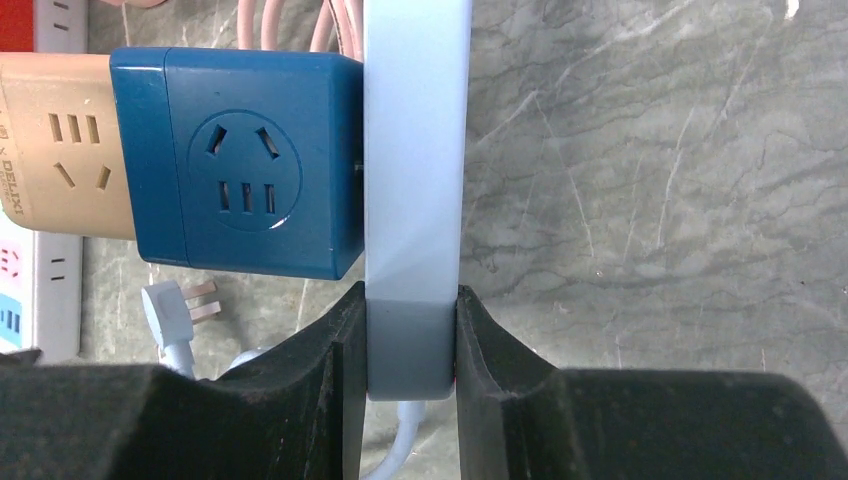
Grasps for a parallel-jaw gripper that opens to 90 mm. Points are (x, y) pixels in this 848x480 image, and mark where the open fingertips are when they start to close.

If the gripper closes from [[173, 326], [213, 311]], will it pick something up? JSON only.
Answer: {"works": true}

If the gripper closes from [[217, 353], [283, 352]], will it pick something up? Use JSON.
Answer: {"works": false, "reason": "misses"}

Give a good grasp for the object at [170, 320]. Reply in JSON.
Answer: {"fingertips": [[179, 258], [202, 379]]}

